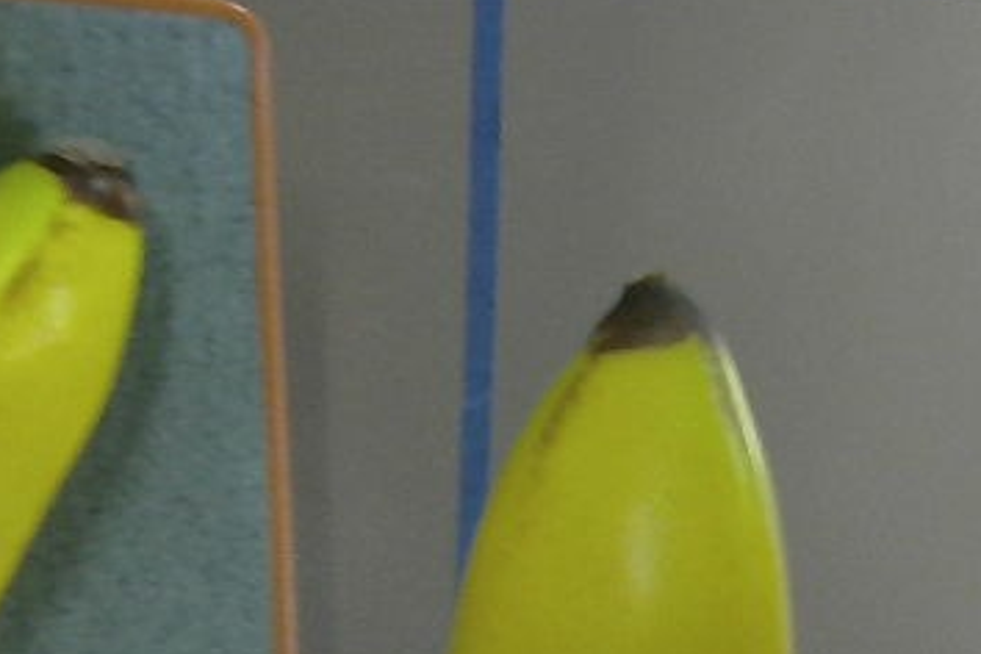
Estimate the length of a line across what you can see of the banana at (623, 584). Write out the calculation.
True size: about 3.2 cm
Edges: (464, 584), (785, 584)
Size in the image = 785 - 464 = 321 px
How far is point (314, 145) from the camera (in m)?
0.30
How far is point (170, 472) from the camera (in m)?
0.23
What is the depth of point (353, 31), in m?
0.30
